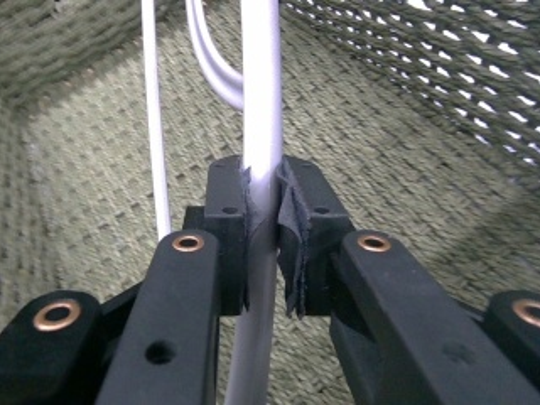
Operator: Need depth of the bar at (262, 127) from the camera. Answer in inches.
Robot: It's about 4.1 inches away.
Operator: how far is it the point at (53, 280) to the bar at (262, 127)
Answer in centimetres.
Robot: I'd say 19.3 centimetres.
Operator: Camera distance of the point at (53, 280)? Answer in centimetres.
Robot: I'd estimate 22.0 centimetres.
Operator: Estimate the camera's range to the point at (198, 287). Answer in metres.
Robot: I'd estimate 0.063 metres.
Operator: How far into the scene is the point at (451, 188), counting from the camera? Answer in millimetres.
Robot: Somewhere near 210 millimetres.
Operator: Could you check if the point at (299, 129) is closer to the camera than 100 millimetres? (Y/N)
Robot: N
